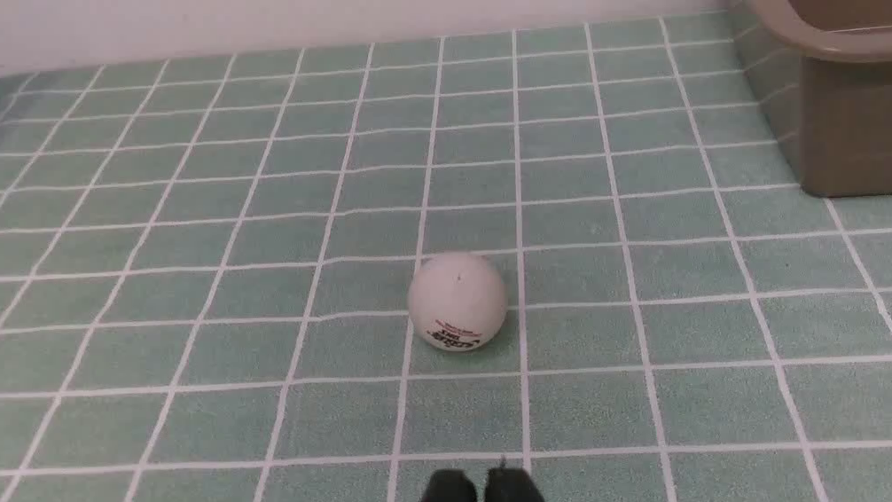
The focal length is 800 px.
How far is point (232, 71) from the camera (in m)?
0.557
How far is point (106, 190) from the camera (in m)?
0.459
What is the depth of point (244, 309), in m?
0.370
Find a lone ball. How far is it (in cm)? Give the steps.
Location: (458, 301)
Edge pixels: (407, 301), (507, 301)
Span in pixels = 507 - 407 = 100 px
Actual span ≈ 4.0 cm
Depth = focal length * actual span / span in pixels = 800 * 4.0 / 100 = 32.0 cm
